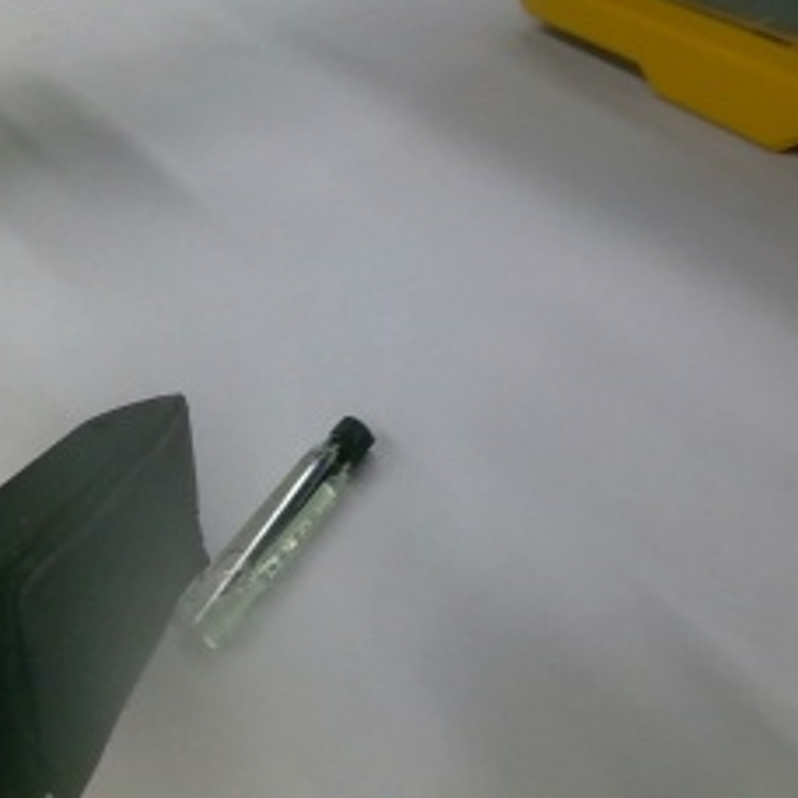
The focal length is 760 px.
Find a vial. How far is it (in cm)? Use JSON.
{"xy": [281, 526], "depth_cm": 15.0}
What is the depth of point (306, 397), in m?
0.173
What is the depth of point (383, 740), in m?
0.123
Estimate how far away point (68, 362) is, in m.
0.185
